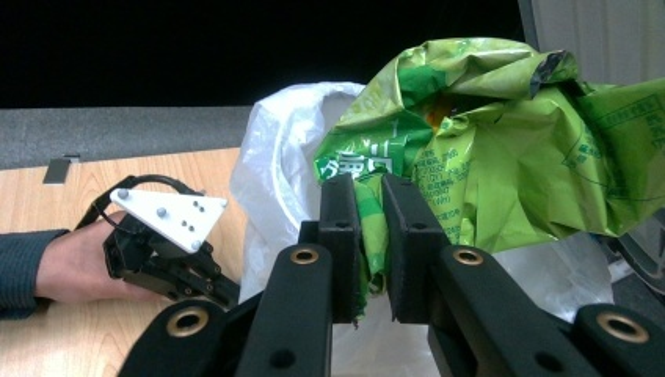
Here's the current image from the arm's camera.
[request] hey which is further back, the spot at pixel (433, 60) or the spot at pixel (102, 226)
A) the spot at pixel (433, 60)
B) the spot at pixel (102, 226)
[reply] B) the spot at pixel (102, 226)
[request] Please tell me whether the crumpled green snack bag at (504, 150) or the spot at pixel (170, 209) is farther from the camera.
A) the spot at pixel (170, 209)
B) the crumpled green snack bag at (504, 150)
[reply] A) the spot at pixel (170, 209)
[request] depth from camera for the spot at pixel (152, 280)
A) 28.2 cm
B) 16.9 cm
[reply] A) 28.2 cm
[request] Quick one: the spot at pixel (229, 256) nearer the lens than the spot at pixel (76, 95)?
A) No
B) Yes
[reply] B) Yes
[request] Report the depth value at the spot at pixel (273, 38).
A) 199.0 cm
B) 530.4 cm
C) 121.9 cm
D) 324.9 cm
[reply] C) 121.9 cm
